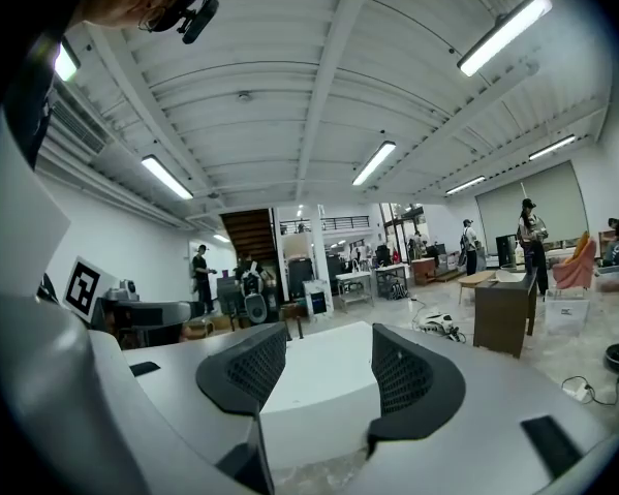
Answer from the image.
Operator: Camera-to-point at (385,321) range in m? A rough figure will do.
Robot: approx. 2.3 meters
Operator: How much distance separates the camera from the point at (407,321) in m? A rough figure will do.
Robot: approx. 2.1 meters
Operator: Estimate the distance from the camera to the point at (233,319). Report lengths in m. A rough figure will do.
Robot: approx. 3.0 meters
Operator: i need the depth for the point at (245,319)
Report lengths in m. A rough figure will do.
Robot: approx. 3.2 meters
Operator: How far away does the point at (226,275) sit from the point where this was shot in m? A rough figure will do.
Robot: approx. 3.6 meters
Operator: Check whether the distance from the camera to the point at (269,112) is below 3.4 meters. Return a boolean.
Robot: true
